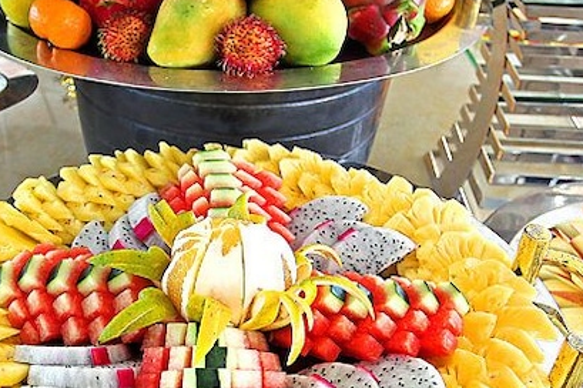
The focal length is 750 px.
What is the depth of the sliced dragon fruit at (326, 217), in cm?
87.6
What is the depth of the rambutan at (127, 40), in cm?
96.6
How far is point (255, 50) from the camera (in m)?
0.924
